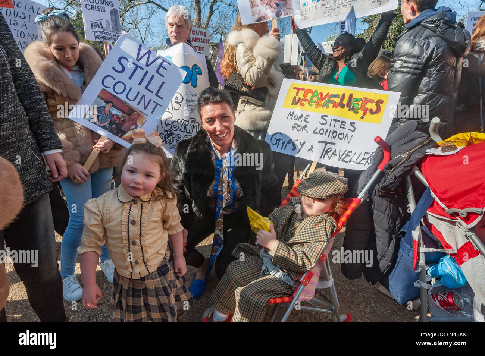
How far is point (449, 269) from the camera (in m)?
1.910
